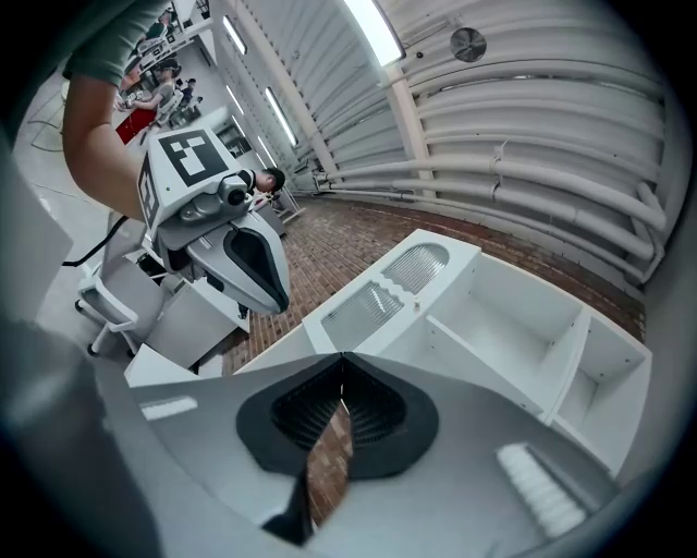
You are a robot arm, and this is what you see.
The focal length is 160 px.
the door at (392, 286) / the spot at (366, 396) distance	50.3 centimeters
the spot at (428, 194) vs the door at (392, 286) closest	The door at (392, 286)
the spot at (366, 396) depth	8.5 centimeters
measured depth of the spot at (364, 159)	214.4 centimeters
